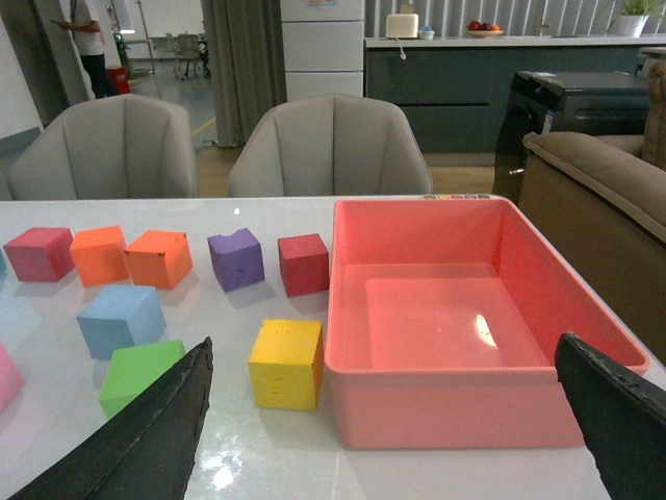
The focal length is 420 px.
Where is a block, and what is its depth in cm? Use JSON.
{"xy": [287, 351], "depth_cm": 38.6}
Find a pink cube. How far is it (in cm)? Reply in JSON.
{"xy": [37, 254], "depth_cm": 58.4}
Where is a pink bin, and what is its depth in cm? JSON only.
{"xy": [454, 302], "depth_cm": 55.1}
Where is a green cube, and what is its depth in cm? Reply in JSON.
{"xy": [135, 367], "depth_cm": 36.7}
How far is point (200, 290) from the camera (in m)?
0.588
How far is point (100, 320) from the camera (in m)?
0.432
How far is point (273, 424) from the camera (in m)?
0.394
